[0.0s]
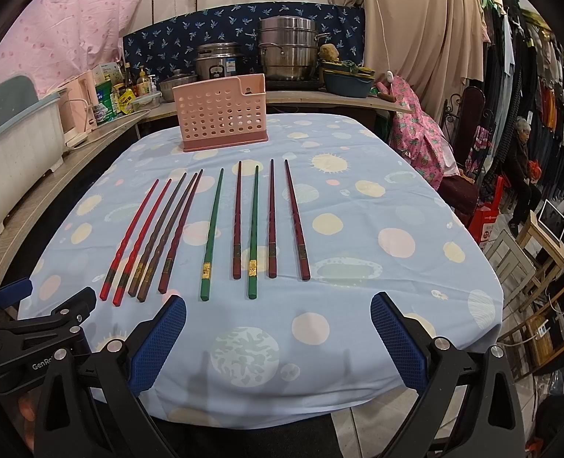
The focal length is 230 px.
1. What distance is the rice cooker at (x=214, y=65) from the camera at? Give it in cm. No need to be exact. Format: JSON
{"answer_cm": 81}
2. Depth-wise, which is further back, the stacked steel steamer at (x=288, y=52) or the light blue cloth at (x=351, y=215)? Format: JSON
{"answer": "stacked steel steamer"}
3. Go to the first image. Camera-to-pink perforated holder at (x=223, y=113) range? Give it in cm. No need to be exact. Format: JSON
{"answer_cm": 40}
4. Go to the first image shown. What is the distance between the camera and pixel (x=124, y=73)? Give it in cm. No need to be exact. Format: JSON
{"answer_cm": 90}
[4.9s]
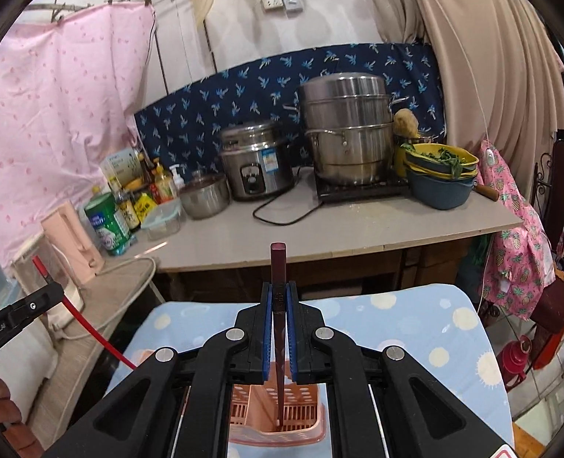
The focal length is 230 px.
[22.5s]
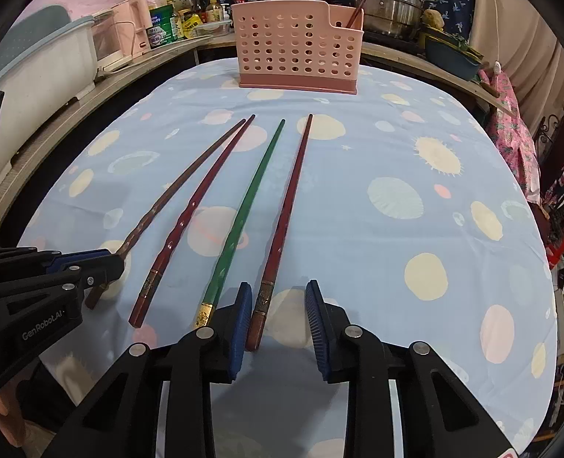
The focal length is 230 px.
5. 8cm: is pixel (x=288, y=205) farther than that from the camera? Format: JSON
{"answer": true}
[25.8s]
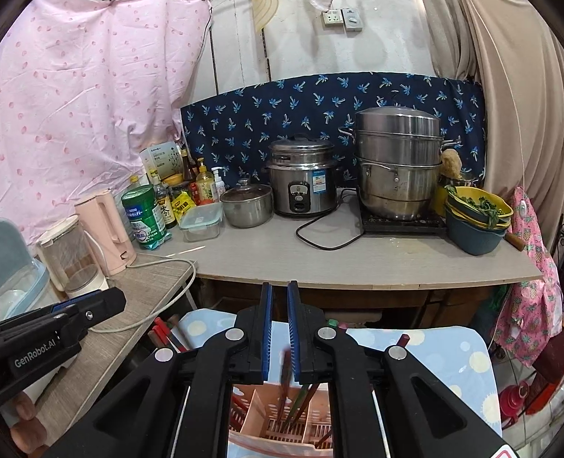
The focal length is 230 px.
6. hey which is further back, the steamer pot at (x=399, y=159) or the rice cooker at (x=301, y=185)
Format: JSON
{"answer": "rice cooker"}
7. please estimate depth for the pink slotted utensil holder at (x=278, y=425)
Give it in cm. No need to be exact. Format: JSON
{"answer_cm": 24}
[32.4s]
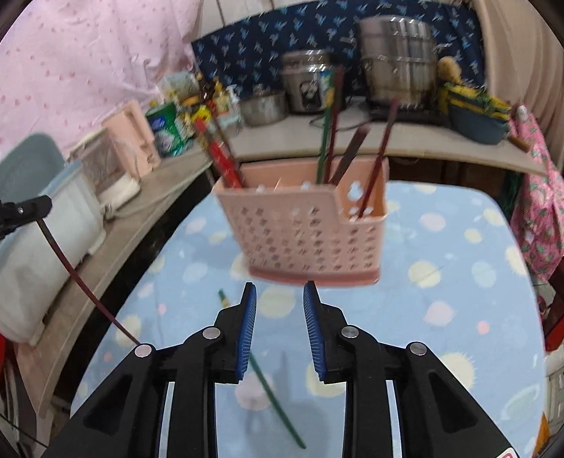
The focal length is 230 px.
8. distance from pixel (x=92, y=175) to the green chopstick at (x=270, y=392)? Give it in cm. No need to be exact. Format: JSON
{"answer_cm": 71}
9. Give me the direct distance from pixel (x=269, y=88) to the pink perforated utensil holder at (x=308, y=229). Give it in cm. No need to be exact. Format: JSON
{"answer_cm": 107}
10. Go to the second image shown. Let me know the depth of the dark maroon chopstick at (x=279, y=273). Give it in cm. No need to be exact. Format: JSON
{"answer_cm": 10}
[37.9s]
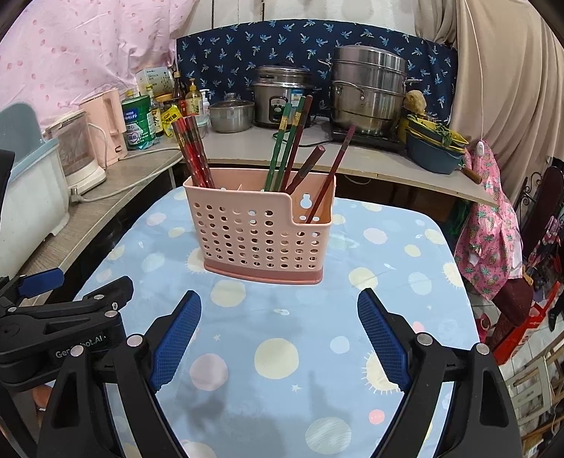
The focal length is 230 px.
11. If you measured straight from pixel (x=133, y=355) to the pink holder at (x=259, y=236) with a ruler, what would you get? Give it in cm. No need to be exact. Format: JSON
{"answer_cm": 23}
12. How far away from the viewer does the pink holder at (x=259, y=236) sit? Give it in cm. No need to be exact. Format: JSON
{"answer_cm": 28}
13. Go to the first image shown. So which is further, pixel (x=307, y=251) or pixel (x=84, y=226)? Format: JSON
{"answer": "pixel (x=84, y=226)"}
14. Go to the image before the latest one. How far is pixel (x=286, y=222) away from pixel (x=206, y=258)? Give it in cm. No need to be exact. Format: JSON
{"answer_cm": 20}
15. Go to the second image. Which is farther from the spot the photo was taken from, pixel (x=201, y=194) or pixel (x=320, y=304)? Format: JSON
{"answer": "pixel (x=201, y=194)"}
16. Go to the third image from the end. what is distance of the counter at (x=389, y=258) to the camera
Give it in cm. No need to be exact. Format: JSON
{"answer_cm": 54}
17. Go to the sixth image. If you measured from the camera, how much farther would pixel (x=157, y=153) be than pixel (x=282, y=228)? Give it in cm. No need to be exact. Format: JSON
{"answer_cm": 34}
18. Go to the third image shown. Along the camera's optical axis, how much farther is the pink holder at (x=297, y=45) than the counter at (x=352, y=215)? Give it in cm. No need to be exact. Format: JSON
{"answer_cm": 8}
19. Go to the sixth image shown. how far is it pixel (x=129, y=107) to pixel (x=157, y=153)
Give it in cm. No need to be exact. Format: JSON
{"answer_cm": 25}
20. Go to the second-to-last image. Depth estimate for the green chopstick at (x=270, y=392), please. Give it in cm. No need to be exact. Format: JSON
{"answer_cm": 20}
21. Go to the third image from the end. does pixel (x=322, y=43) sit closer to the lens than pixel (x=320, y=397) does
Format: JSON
{"answer": false}
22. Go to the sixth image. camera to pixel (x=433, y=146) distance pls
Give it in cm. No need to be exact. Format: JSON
{"answer_cm": 57}
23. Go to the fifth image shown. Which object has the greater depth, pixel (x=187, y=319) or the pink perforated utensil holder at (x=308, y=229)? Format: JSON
{"answer": "pixel (x=187, y=319)"}
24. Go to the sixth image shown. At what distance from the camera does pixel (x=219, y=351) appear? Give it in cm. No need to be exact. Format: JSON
{"answer_cm": 24}
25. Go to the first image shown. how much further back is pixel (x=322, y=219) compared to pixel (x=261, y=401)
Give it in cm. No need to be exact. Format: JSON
{"answer_cm": 14}
